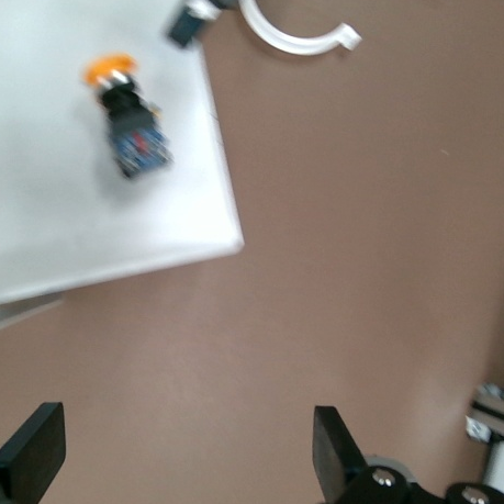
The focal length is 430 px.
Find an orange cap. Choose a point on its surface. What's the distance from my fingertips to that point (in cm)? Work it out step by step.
Where the fingertips would meet: pixel (193, 416), depth ≈ 16.4 cm
Orange cap: pixel (100, 70), depth ≈ 28.8 cm
Forward = object depth - fingertip depth = 28.8 - 16.4 = 12.4 cm
Right of the fingertips ≈ -7.1 cm
Down from the fingertips ≈ -19.0 cm
Straight-line distance = √(forward² + right² + down²) = √(12.4² + (-7.1)² + (-19.0)²) = 23.8 cm
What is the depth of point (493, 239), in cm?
59.4
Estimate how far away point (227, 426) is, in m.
0.534
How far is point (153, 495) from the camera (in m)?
0.518
